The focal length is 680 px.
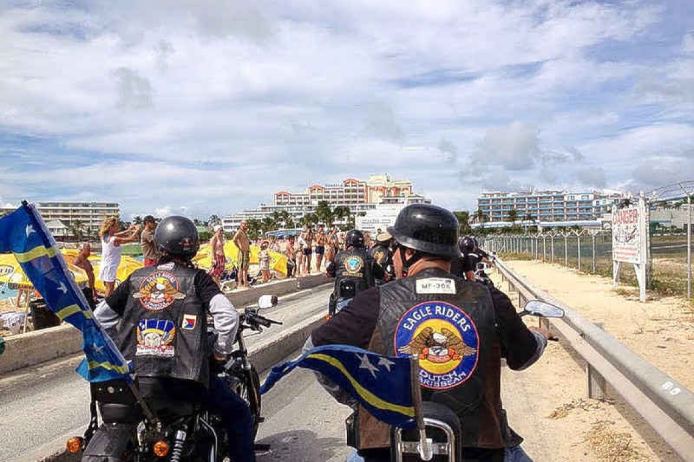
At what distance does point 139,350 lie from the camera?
4.00 m

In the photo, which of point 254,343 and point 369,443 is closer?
point 369,443

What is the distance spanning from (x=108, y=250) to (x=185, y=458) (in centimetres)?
963

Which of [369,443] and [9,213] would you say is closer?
[369,443]

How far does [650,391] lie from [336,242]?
1044 inches

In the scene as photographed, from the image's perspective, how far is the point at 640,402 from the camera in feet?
15.7

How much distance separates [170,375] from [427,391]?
6.16 ft

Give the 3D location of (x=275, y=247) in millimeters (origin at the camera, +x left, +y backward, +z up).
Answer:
(3437, -32750, -804)

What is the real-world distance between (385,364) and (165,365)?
2.01m

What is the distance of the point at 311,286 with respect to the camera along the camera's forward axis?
2528cm

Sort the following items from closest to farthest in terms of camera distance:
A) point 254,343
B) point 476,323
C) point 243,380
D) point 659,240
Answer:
point 476,323, point 243,380, point 254,343, point 659,240

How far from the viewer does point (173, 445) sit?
3.90 meters

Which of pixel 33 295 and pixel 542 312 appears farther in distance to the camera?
pixel 33 295

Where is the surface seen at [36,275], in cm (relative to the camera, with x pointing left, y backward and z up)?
(143, -314, -20)

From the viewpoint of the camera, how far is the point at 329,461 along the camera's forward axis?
5574 mm

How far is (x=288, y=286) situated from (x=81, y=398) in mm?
14690

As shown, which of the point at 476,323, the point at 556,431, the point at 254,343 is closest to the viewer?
the point at 476,323

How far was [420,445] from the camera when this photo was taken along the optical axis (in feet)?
7.97

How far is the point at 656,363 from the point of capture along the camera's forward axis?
8.66 meters

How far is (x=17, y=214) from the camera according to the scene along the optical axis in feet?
10.4

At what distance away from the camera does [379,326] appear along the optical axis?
8.95ft

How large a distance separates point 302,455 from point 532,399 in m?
2.95

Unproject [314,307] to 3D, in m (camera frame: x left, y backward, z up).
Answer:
(0.86, -17.97, -2.01)
